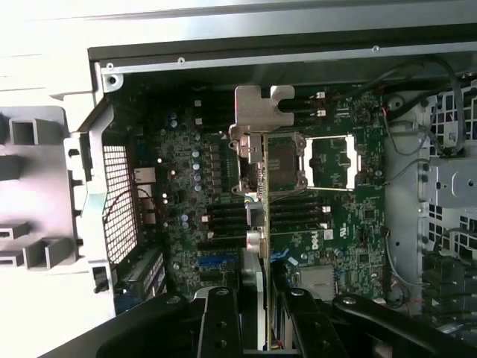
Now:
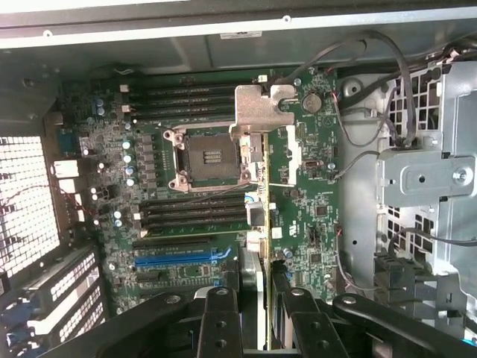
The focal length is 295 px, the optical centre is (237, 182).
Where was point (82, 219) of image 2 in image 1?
[153, 222]
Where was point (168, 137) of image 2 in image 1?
[232, 147]
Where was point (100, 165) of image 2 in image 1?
[172, 172]
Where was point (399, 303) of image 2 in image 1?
[450, 297]
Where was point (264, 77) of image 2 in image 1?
[323, 93]
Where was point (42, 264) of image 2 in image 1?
[129, 261]
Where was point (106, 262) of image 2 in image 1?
[170, 262]
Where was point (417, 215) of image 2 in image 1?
[461, 217]
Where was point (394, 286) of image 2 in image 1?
[445, 281]
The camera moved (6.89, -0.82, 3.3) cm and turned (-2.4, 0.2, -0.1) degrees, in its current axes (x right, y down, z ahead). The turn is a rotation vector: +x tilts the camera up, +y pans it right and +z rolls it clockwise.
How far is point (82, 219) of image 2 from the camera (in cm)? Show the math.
Same point in image 1: (153, 222)
Lens distortion: small
With the camera's turn undone = (153, 222) rotated by (2.4, -0.2, 0.1) degrees = (152, 209)
Disparity in x = 152 - 82 = 70 px
Pixels from centre = 152 - 237 = -85 px
Depth = (focal length * move right - pixels from centre * move ahead) / disparity = (295 * 6.89 - (-85) * 3.3) / 70 = (2032.55 - (-280.5)) / 70 = 2313.05 / 70 = 33.0 cm
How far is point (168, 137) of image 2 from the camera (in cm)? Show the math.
Same point in image 1: (232, 147)
Lens distortion: small
With the camera's turn undone = (232, 147) rotated by (2.4, -0.2, 0.1) degrees = (231, 134)
Disparity in x = 231 - 168 = 63 px
Pixels from centre = 231 - 237 = -6 px
Depth = (focal length * move right - pixels from centre * move ahead) / disparity = (295 * 6.89 - (-6) * 3.3) / 63 = (2032.55 - (-19.8)) / 63 = 2052.35 / 63 = 32.6 cm
